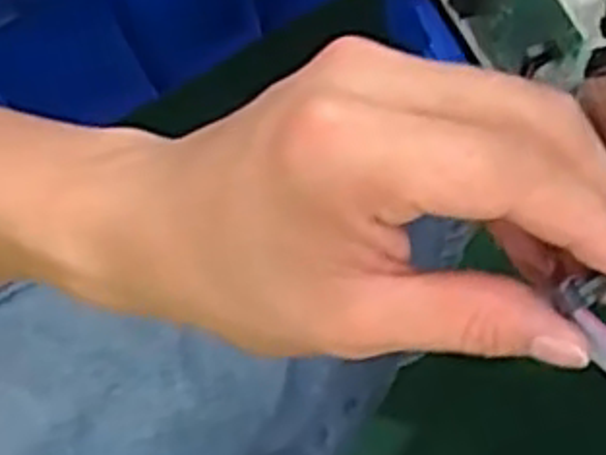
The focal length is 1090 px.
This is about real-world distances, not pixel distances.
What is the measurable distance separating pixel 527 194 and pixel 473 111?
26 millimetres

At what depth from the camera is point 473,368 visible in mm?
1052

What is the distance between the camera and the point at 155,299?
11.58 inches

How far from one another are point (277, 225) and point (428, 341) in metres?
0.051

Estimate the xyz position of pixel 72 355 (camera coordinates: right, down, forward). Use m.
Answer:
(-0.095, 0.053, 0.480)

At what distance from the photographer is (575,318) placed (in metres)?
0.268

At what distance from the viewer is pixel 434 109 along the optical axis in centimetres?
25.4

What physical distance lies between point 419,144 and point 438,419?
84.3 cm

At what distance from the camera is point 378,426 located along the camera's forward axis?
1.075m

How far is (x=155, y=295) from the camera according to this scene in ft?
0.961

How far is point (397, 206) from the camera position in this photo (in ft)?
0.823

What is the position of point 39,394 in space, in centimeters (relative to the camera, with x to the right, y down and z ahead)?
(-10.5, 6.7, 47.0)

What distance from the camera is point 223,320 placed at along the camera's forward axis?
0.284 m

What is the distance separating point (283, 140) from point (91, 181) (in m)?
0.074

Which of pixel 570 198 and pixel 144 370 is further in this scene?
pixel 144 370

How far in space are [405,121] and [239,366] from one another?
311mm

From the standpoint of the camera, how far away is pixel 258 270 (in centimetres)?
27.0

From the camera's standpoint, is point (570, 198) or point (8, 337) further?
point (8, 337)

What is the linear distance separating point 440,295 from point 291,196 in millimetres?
50

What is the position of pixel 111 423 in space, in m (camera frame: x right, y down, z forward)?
(-0.080, 0.083, 0.489)
